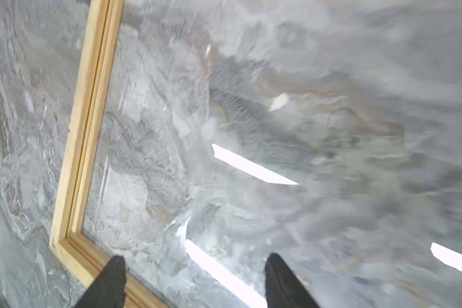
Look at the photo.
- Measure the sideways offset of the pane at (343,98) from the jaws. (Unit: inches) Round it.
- 3 inches right, approximately.
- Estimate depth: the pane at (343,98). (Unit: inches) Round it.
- It's about 5 inches away.
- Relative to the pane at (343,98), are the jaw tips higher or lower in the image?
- In the image, the jaw tips appear lower than the pane at (343,98).
